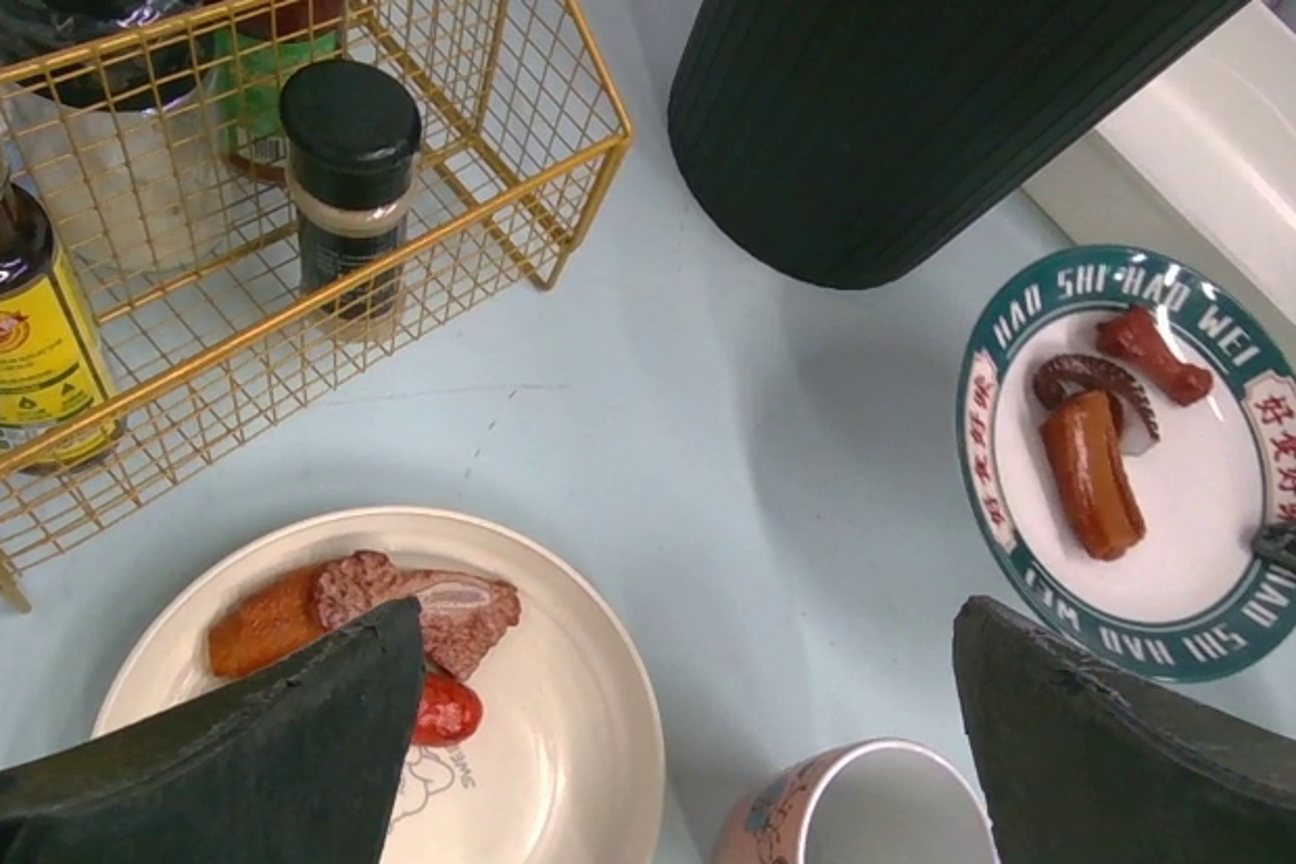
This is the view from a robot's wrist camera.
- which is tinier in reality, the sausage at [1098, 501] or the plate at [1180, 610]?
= sausage
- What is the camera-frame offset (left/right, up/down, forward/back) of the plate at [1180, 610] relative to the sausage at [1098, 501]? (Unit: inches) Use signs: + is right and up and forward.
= +1.7, -1.9, +0.5
